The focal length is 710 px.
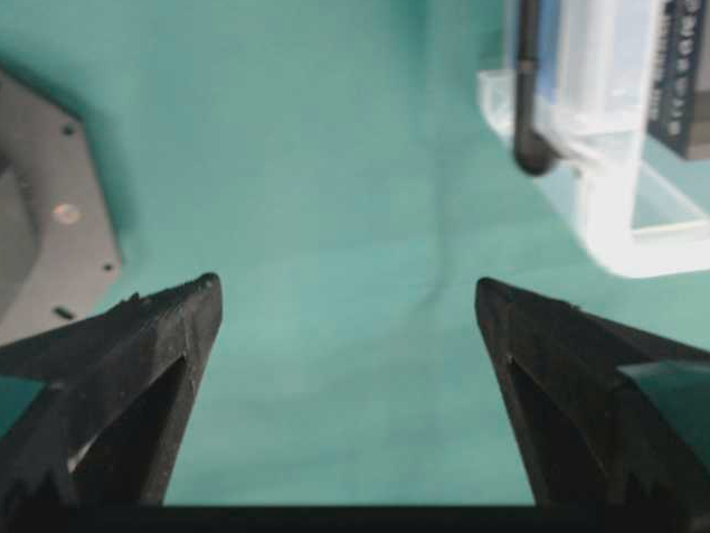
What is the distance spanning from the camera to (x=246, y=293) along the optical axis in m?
0.434

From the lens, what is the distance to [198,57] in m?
0.359

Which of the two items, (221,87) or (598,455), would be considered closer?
(598,455)

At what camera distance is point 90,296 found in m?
0.407

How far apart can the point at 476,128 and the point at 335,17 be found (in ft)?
0.330

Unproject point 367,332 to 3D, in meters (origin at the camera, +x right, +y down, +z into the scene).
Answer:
(0.008, 0.042, 0.461)

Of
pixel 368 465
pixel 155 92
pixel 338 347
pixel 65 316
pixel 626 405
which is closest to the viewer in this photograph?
pixel 626 405

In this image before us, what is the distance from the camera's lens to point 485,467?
539 mm

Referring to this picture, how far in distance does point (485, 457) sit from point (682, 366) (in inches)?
17.89

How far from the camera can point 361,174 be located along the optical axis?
0.404 meters

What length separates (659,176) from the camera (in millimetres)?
305

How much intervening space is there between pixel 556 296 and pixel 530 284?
22 mm

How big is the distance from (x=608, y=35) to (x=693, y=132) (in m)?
0.097

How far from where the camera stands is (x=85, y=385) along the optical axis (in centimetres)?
10.4

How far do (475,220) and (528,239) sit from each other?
0.125 feet

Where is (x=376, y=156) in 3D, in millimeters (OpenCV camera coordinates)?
(12, -62, 400)

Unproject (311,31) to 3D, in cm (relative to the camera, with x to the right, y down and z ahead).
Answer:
(-2.2, -11.9, 36.1)

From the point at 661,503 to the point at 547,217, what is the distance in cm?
36.3

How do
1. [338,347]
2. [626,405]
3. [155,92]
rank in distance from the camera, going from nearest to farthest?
[626,405] < [155,92] < [338,347]

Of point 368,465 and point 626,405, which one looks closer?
point 626,405

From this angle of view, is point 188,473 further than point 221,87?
Yes

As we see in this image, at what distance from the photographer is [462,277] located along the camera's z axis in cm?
44.9

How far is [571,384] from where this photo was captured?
0.105 metres
